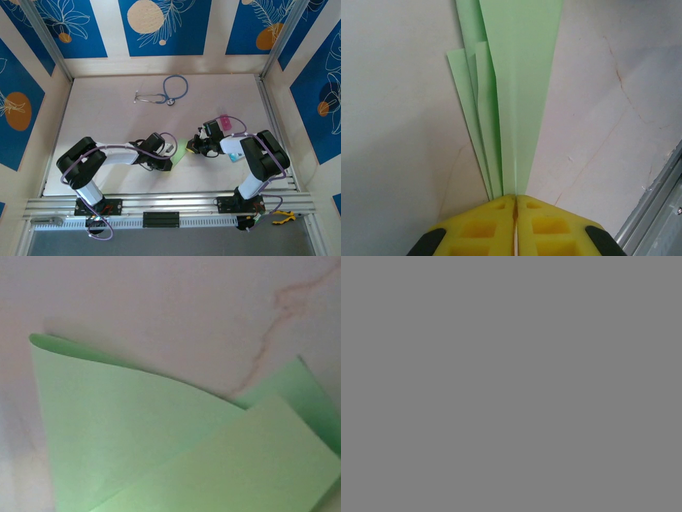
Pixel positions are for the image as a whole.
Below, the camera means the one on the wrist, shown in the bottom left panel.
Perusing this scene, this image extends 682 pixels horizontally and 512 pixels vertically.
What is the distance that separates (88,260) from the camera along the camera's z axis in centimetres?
8.4

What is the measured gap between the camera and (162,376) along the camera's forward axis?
0.08 metres

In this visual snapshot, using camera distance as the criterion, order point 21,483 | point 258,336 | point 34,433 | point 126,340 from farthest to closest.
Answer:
point 21,483 → point 34,433 → point 126,340 → point 258,336

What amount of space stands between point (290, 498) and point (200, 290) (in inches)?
1.40

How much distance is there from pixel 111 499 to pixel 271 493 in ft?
0.17

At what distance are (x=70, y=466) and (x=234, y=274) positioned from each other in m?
0.08

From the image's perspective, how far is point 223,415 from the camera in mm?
69

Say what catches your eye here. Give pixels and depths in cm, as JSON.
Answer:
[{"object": "plane", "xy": [172, 473], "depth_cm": 8.3}]

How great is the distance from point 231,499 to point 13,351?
8.5cm

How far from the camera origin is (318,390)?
0.06 metres

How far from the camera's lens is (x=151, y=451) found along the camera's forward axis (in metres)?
0.09

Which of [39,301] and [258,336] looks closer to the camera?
[258,336]

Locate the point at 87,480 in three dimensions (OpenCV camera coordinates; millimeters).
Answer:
(-23, 27, 110)

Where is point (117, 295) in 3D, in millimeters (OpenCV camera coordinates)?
(-10, -17, 80)

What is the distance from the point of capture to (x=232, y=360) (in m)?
0.06

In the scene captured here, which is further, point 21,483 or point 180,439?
point 21,483

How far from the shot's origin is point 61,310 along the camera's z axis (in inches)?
3.82

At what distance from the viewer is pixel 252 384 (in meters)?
0.06
